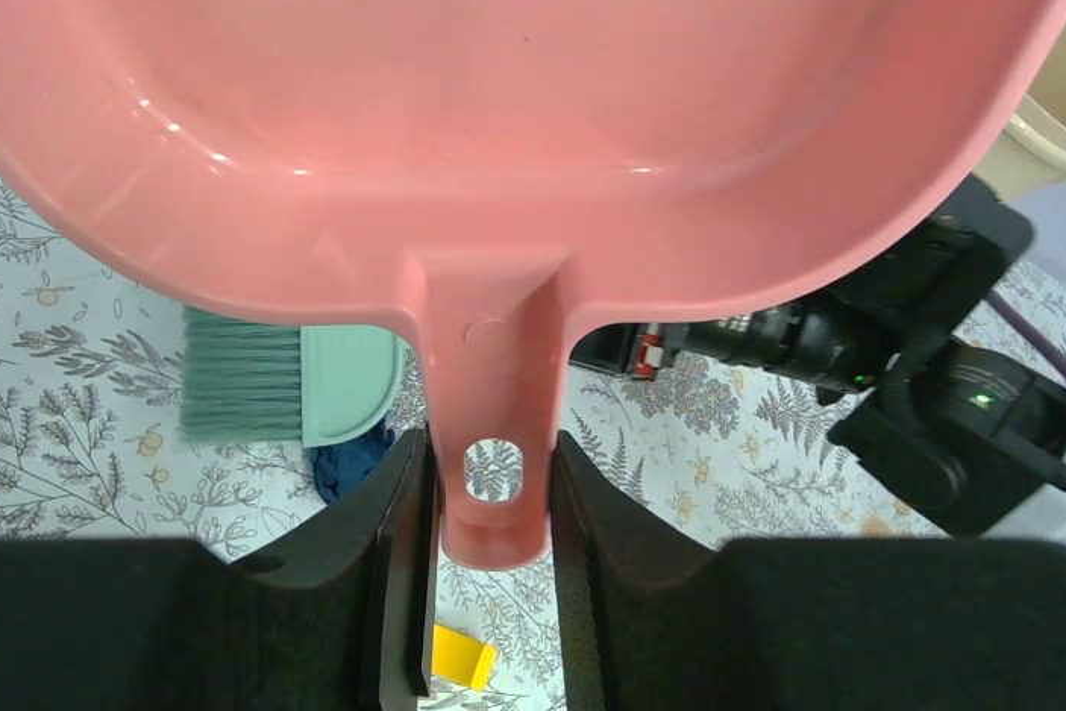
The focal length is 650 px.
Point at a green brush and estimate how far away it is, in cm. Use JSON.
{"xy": [284, 384], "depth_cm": 37.4}
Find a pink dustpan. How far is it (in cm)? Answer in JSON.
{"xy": [489, 169], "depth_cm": 12.0}
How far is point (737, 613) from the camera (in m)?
0.036
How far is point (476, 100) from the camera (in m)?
0.112
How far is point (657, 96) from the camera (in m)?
0.111
